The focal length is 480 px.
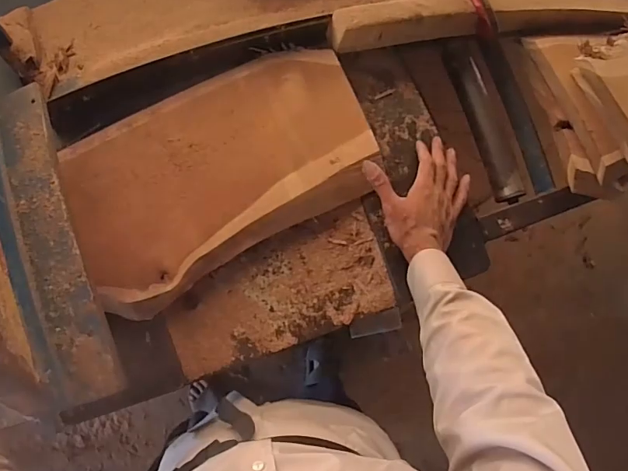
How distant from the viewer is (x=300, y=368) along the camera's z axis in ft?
5.080

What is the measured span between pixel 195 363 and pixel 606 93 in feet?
2.485

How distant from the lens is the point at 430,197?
24.84 inches

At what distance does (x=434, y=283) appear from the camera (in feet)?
1.818

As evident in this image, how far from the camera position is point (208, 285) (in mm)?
616

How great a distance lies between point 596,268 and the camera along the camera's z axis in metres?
1.839

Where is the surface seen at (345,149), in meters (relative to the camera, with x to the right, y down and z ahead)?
(0.044, -0.117, 0.639)

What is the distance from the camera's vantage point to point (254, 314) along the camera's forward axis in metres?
0.626

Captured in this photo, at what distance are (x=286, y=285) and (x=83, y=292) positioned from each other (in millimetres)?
283

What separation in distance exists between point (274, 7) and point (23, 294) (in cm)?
57.3

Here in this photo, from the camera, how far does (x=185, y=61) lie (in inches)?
77.04

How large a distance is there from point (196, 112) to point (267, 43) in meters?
0.143

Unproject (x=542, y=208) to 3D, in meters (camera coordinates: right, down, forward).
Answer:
(0.388, -0.056, 0.743)

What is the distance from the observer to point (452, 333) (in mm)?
496

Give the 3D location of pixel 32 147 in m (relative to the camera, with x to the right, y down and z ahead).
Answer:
(-0.307, -0.110, 0.458)

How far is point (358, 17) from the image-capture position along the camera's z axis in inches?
24.50
